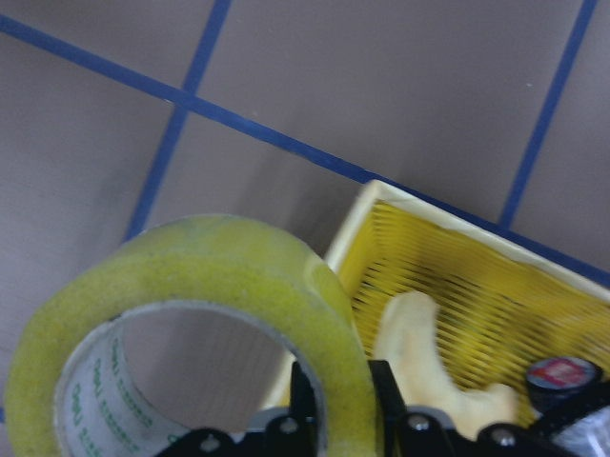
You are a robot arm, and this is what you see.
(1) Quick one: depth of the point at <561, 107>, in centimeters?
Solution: 31.4 centimeters
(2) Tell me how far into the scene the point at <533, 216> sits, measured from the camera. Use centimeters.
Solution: 31.7 centimeters
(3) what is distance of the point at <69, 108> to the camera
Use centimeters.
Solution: 28.0 centimeters
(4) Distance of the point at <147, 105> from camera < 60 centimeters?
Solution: yes
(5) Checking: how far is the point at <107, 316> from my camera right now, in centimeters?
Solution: 12.2 centimeters
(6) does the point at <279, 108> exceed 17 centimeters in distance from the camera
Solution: yes
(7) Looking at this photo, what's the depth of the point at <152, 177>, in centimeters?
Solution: 28.9 centimeters
